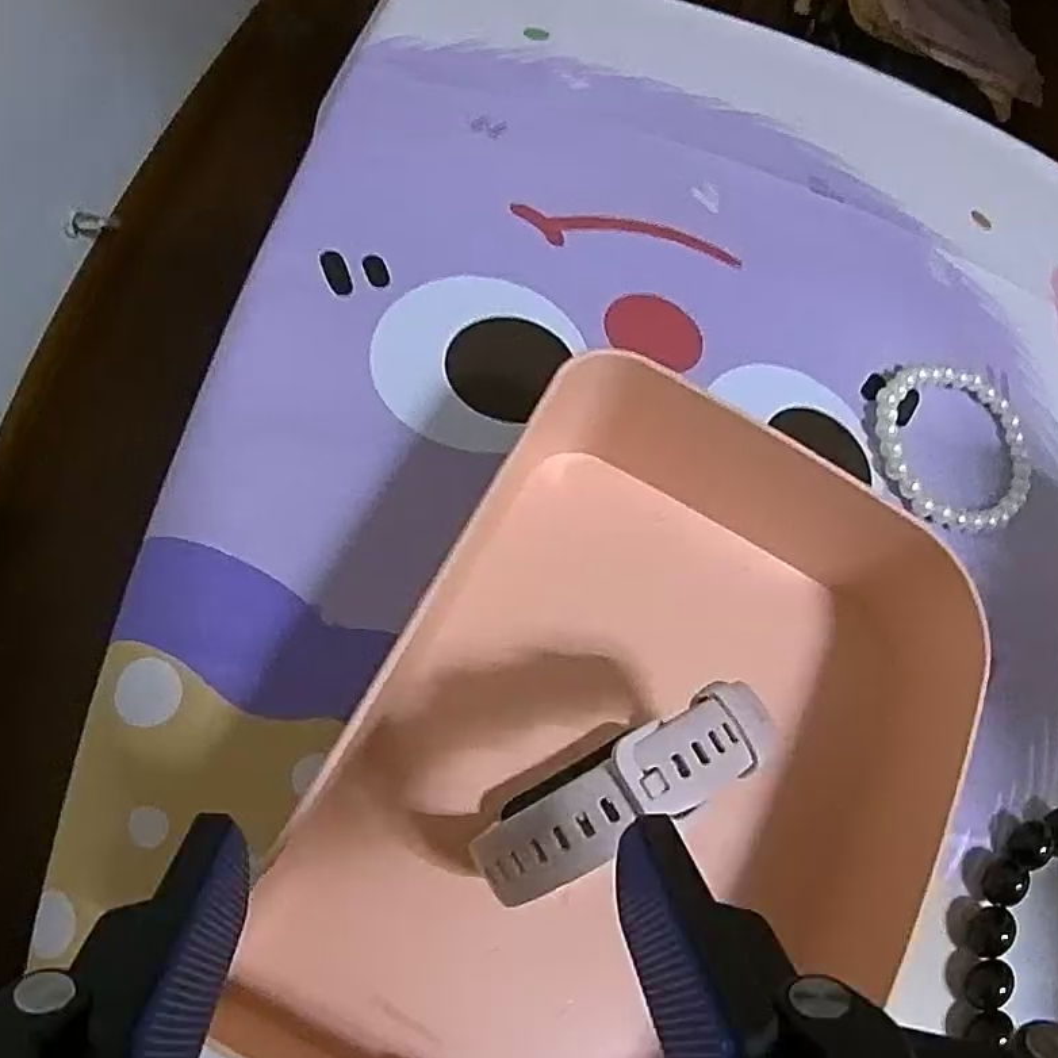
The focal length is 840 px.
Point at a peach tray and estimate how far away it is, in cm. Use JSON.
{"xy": [874, 574], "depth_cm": 20.2}
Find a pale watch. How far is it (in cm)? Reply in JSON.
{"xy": [617, 777], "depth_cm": 14.3}
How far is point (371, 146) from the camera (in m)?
0.272
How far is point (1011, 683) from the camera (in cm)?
21.8
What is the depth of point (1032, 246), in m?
0.298
